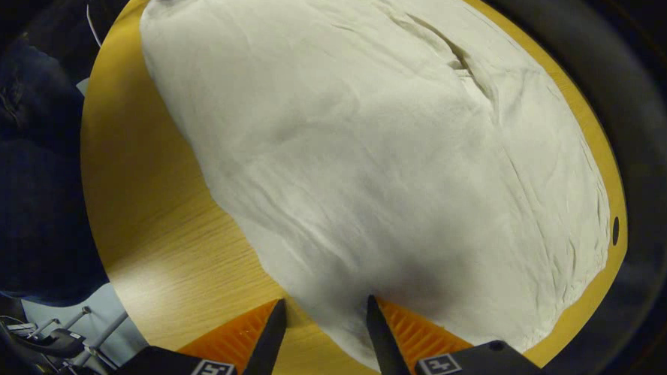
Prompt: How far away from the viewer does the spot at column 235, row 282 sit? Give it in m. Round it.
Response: About 0.13 m.

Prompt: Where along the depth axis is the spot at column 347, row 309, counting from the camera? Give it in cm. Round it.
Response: Looks like 13 cm.

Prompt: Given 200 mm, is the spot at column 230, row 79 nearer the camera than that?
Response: Yes.

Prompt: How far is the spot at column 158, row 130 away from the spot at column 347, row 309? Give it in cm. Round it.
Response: I'd say 20 cm.

